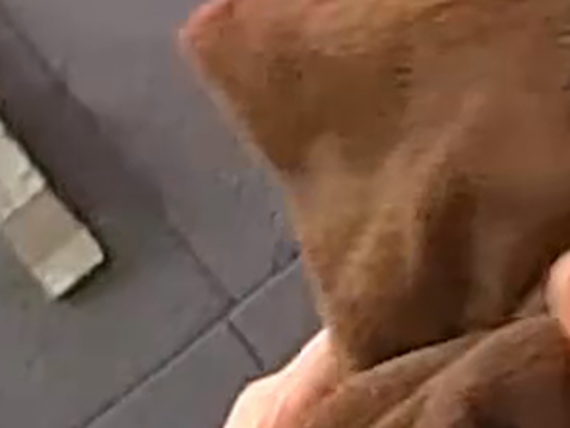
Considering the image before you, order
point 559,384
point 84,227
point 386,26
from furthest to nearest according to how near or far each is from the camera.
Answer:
point 84,227 > point 386,26 > point 559,384

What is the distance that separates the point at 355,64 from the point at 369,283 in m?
0.056

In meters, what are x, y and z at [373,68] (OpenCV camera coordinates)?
(0.022, -0.036, 0.358)

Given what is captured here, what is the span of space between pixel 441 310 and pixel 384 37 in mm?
75

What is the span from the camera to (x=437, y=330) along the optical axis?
14.84 inches

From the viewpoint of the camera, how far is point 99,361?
1477 millimetres

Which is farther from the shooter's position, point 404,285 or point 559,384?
point 404,285

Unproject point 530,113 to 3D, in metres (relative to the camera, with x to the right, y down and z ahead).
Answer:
(0.055, -0.023, 0.321)

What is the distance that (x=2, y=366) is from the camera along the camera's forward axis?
1472mm

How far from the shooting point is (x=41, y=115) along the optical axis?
150.7 centimetres

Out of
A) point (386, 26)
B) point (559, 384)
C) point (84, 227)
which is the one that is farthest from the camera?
point (84, 227)

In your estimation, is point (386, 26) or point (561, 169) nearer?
point (561, 169)

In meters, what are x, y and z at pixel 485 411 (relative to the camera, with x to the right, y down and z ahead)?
(0.045, 0.044, 0.316)

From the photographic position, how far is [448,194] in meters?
0.339

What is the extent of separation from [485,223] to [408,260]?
24 mm

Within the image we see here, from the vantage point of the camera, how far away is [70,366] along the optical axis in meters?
1.476

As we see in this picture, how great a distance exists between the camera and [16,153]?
1.510 metres

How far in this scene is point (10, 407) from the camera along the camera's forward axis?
1468 millimetres

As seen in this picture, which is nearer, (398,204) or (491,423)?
(491,423)

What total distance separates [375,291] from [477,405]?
0.181 feet

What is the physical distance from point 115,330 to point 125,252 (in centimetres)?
8.1

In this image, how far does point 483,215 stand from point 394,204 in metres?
0.029

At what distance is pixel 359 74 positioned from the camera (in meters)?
0.360
